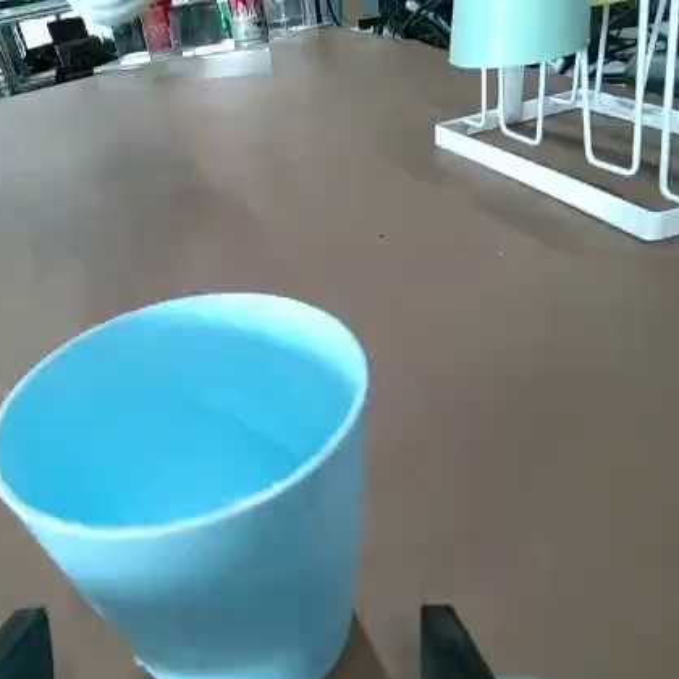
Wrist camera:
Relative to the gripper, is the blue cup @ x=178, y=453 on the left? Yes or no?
yes
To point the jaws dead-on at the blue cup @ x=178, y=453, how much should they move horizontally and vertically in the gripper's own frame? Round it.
0.02 m left, 0.04 m up
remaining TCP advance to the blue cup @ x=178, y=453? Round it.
about 0.02 m
